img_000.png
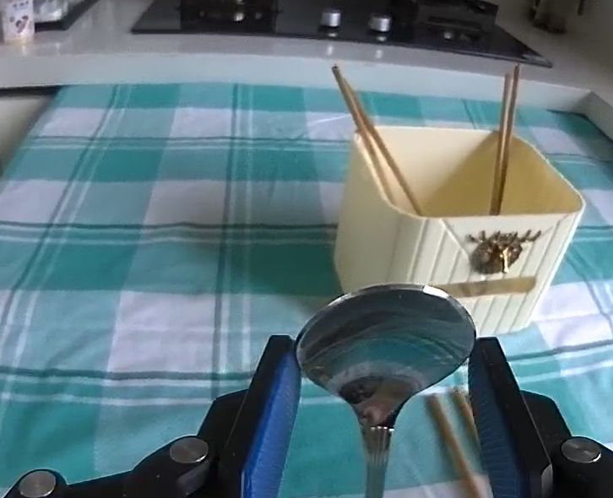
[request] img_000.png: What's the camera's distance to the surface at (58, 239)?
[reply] Roughly 455 mm.
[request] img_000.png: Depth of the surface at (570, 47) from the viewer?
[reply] Roughly 1043 mm.
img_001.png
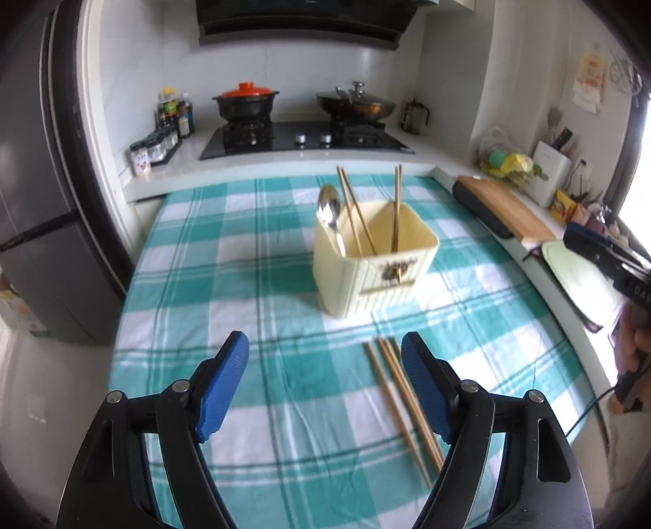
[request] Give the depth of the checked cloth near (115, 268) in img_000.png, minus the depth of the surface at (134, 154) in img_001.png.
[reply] -107 mm.
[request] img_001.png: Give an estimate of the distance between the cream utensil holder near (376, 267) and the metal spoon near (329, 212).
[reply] Roughly 112 mm.
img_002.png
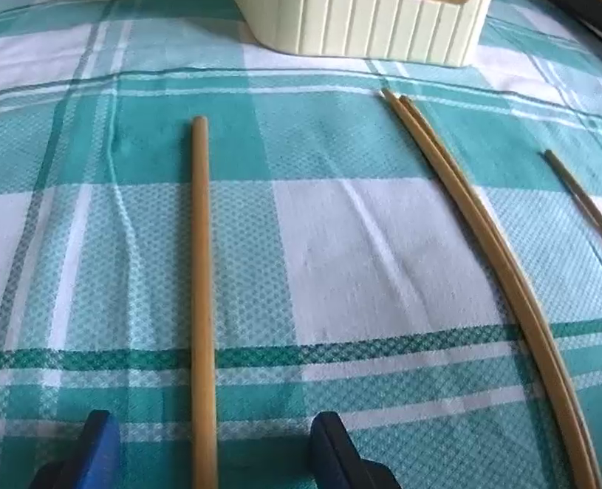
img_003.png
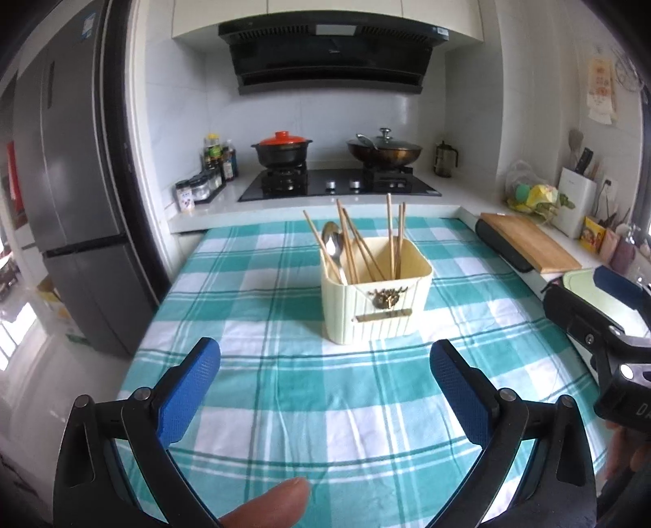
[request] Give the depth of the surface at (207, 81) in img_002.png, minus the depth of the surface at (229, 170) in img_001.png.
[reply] -397 mm.
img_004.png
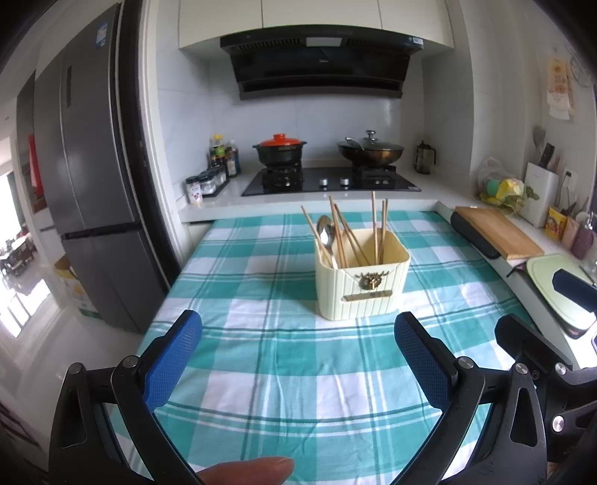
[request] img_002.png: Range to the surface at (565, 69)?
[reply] Roughly 364 mm.
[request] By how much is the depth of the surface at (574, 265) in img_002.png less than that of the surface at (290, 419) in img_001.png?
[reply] 83 mm.
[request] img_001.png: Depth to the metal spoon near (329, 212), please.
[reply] Roughly 364 mm.
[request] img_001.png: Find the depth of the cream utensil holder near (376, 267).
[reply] Roughly 312 mm.
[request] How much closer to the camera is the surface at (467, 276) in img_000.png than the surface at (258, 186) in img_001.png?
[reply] 292 mm.
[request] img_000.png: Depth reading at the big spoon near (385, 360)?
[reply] Roughly 129 mm.
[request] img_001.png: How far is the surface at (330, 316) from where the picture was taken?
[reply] Roughly 387 mm.
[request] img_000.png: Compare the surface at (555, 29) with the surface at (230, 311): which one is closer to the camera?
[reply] The surface at (230, 311).
